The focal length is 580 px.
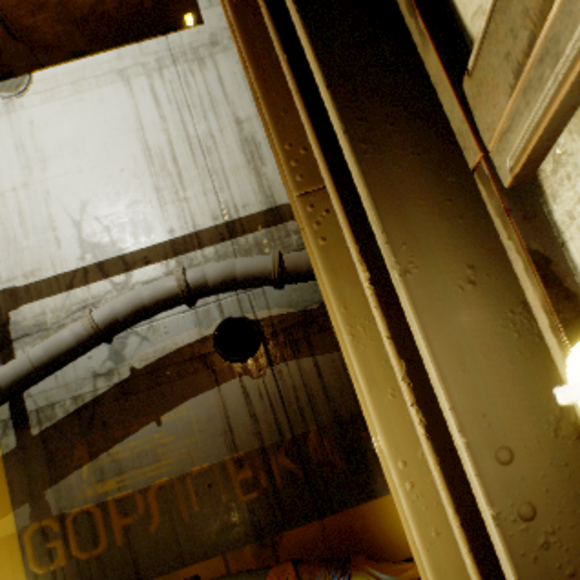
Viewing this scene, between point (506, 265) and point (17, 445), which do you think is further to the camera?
point (17, 445)

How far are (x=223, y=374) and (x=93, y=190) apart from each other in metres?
4.29

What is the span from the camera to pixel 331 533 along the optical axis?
911cm

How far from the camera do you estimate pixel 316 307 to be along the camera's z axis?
10.3 metres

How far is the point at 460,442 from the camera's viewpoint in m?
1.03

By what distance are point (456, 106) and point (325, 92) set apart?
0.34 meters

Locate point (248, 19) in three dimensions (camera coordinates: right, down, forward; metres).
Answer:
(-0.22, -1.55, 3.52)

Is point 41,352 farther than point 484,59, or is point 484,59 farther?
point 41,352

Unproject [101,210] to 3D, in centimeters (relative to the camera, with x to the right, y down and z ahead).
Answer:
(-341, -141, 1117)

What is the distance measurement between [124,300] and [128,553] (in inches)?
159

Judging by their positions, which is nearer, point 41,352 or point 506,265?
point 506,265

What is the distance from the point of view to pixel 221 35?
1212cm

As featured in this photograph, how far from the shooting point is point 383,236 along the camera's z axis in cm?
115

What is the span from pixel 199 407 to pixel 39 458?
273cm

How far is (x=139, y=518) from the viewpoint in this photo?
9.46 m

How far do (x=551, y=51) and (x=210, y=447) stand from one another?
31.4 ft

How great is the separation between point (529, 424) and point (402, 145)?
0.61 m

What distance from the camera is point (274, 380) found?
9.94m

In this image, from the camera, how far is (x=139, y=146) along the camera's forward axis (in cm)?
1151

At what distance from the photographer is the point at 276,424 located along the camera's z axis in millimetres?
9716

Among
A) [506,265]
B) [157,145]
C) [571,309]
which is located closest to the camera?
[571,309]

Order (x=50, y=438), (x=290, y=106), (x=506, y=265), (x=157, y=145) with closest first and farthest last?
(x=506, y=265), (x=290, y=106), (x=50, y=438), (x=157, y=145)

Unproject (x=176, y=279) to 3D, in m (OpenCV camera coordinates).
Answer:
(-1.73, -0.12, 9.25)
